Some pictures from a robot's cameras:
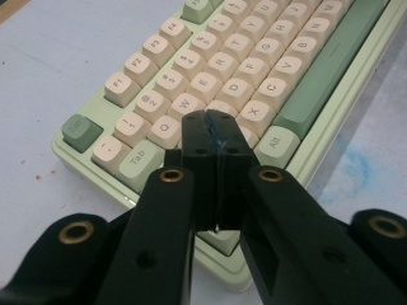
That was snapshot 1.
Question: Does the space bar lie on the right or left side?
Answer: right

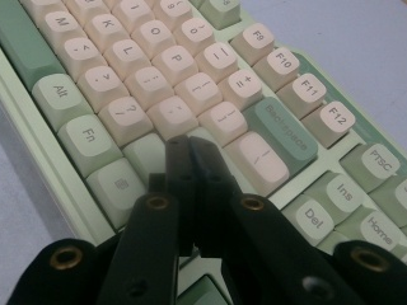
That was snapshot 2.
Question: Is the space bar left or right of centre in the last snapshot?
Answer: left

